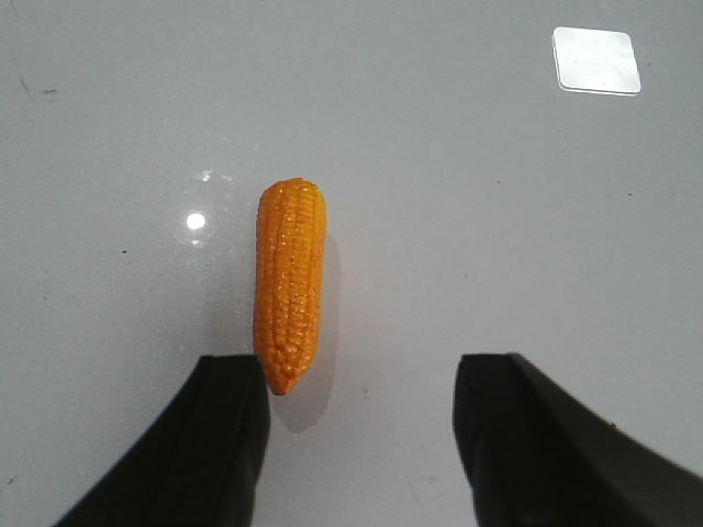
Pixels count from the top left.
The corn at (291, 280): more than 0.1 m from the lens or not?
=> Yes
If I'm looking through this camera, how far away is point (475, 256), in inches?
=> 15.0
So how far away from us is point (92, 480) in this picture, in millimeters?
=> 301
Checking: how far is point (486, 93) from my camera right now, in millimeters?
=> 452
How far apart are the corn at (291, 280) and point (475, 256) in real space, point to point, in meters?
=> 0.138
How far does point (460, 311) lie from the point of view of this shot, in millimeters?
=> 360
